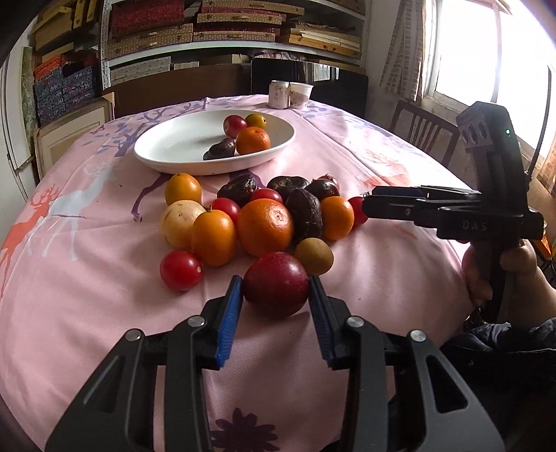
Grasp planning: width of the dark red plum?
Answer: approx. 1.4 inches
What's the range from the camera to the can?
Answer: approx. 21.7 inches
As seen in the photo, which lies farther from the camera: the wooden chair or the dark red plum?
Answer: the wooden chair
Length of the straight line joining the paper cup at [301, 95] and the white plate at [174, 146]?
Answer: approx. 17.5 inches
